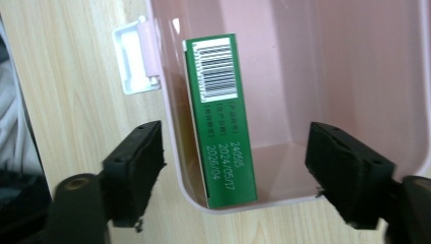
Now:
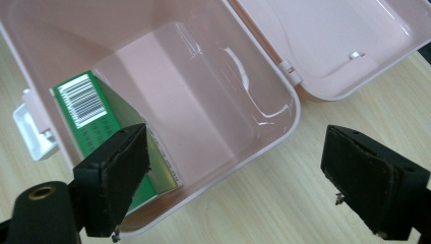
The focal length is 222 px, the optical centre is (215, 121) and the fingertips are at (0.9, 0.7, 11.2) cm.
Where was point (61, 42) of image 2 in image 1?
out of view
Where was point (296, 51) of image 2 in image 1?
out of view
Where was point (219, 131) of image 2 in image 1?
[287, 111]
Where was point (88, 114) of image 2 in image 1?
[218, 90]
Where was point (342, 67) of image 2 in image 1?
out of view
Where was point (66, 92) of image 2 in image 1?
[200, 52]
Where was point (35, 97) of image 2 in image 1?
[151, 31]
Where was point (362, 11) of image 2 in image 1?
out of view
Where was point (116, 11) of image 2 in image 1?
out of view
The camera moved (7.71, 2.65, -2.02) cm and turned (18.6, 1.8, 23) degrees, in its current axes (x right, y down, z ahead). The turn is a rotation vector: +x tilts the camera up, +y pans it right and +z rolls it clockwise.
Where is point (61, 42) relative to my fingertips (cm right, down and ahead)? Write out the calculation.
Match in image 1: out of view, so can't triangulate
Depth by eye ≈ 22.8 cm
Right of the camera ≈ -16.0 cm
Down from the camera ≈ -8.3 cm
From the fingertips = (right, down, depth) − fingertips = (-16.0, -8.3, 22.8) − (0.9, 0.7, 11.2) = (-16.9, -9.0, 11.6) cm
Would closing now pinch that exact spot? no
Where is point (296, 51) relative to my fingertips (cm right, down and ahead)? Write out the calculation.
Match in image 1: out of view, so can't triangulate
Depth by eye ≈ 19.4 cm
Right of the camera = (x − centre x) × depth / focal length = (296 − 215) × 19.4 / 222 = 7.1 cm
Down from the camera = (y − centre y) × depth / focal length = (51 − 121) × 19.4 / 222 = -6.1 cm
From the fingertips = (right, down, depth) − fingertips = (7.1, -6.1, 19.4) − (0.9, 0.7, 11.2) = (6.2, -6.8, 8.2) cm
Would closing now pinch that exact spot? no
